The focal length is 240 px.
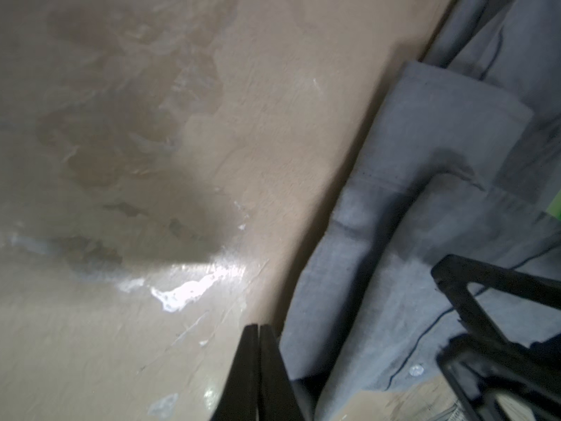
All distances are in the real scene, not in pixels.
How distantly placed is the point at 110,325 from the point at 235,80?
0.106m

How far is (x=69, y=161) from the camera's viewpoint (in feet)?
0.219

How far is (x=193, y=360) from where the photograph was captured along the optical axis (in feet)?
0.411

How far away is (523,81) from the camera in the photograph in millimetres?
141

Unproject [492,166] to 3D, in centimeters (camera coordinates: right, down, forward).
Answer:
(10.6, -2.1, 13.0)

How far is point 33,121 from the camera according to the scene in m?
0.059

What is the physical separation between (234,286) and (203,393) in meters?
0.072

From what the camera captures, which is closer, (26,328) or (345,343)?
(26,328)

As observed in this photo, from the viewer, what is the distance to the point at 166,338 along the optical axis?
0.110 meters

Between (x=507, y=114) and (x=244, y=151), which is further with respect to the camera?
(x=507, y=114)

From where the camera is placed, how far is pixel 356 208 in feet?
0.405

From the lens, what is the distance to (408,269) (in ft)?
0.423

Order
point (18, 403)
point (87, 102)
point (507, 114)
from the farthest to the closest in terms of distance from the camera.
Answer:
point (507, 114) → point (18, 403) → point (87, 102)

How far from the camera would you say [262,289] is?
13.2 centimetres

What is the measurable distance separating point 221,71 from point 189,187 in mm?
42

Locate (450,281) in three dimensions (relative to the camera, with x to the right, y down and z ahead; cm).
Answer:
(8.7, 3.4, 13.3)

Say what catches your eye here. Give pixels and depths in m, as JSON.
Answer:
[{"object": "gray shirt", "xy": [426, 145], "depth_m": 0.120}]

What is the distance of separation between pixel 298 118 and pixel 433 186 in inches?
2.92
